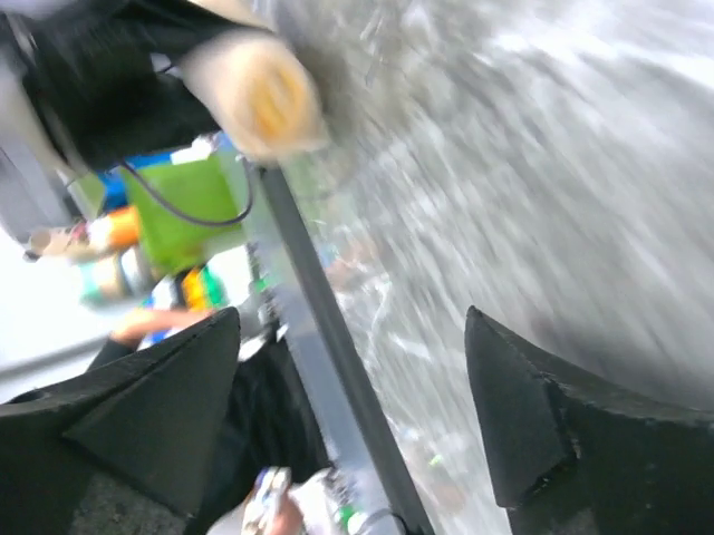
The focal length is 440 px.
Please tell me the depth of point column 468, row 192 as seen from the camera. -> 6.3 inches
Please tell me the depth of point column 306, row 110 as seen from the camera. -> 9.4 inches
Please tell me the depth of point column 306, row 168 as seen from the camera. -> 14.5 inches
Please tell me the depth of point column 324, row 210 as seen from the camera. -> 14.0 inches
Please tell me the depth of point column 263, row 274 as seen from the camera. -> 39.3 inches
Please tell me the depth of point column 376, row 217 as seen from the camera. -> 9.9 inches
